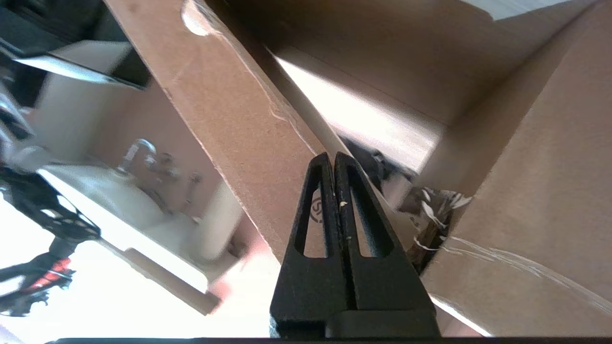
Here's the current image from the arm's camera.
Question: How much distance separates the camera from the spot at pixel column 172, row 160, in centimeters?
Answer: Roughly 161 cm from the viewpoint.

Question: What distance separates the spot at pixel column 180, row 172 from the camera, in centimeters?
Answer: 160 cm, roughly.

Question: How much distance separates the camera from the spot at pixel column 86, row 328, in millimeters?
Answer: Looks like 1557 mm.

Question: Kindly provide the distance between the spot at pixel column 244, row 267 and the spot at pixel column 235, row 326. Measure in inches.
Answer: approx 11 in

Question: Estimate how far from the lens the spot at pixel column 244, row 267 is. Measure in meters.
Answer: It's about 1.52 m away.

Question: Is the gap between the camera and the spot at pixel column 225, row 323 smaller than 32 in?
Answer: No

